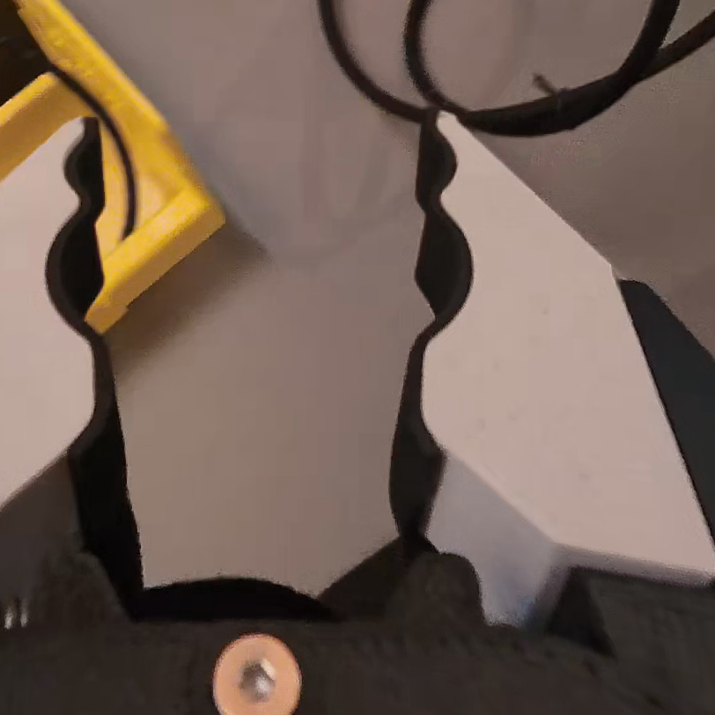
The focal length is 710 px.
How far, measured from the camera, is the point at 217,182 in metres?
0.353

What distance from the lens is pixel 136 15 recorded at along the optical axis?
1.207ft

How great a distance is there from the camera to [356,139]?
13.95 inches

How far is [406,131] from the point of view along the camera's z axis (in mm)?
354
